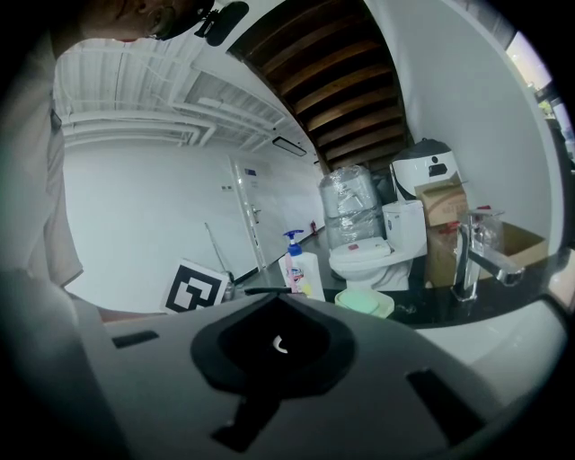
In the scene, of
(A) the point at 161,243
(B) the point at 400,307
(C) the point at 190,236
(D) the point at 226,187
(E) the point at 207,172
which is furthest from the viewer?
(D) the point at 226,187

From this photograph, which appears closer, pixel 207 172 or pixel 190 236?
pixel 190 236

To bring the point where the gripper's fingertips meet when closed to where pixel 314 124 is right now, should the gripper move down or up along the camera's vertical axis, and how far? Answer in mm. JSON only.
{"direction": "up", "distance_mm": 1359}

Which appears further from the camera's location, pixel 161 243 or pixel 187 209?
pixel 187 209

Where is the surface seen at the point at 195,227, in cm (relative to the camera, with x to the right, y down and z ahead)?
(-117.2, -2.1, 161.9)

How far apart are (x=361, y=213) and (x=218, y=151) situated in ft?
7.64

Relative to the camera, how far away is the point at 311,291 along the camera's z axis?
26.5 centimetres

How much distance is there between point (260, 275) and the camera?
2.11 m

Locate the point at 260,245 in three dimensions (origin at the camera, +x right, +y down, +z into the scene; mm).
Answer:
(-422, 290, 2374)

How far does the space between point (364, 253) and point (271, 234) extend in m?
1.99

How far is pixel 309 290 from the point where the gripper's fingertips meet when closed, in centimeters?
18.2

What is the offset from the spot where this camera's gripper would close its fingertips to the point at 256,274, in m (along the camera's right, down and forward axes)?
(-0.446, 0.694, 2.057)

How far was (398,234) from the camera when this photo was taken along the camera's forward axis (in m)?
0.69

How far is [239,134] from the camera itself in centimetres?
213.6

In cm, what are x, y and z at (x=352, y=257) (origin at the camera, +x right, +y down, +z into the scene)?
(44.3, 18.1, 81.2)

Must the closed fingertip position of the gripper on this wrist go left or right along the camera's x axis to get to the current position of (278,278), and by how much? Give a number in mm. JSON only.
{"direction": "left", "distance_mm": 76}

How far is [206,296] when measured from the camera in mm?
126

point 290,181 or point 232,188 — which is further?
point 290,181

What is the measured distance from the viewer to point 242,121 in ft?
5.46

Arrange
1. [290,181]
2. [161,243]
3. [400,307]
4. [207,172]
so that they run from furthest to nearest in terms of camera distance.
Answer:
[290,181] → [207,172] → [161,243] → [400,307]

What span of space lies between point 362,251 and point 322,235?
2.70 meters

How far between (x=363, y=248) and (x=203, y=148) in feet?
8.14

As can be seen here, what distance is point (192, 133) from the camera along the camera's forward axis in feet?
4.83

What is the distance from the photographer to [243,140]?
2352 mm

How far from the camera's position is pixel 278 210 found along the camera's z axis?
9.437 feet

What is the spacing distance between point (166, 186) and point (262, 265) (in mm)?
1901

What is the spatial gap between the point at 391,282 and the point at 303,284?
0.99 meters
